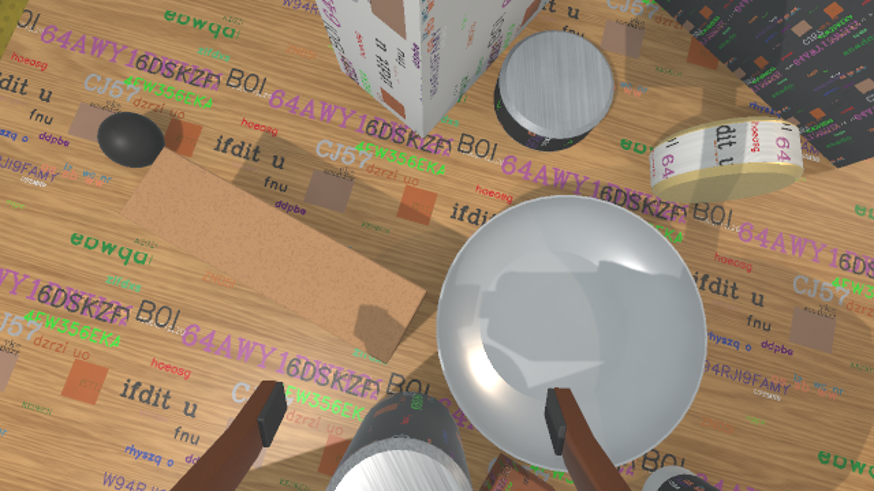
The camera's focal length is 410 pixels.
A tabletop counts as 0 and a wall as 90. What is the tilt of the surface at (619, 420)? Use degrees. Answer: 41
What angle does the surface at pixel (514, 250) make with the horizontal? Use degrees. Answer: 26
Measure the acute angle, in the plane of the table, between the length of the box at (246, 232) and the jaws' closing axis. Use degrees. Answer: 27
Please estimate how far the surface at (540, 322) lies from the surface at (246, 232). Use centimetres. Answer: 20.5
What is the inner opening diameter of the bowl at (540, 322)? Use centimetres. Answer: 17.2
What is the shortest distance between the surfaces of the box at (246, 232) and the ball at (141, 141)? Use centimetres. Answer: 5.2
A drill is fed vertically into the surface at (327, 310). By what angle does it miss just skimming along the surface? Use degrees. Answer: 90
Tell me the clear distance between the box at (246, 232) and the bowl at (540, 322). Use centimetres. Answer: 0.9
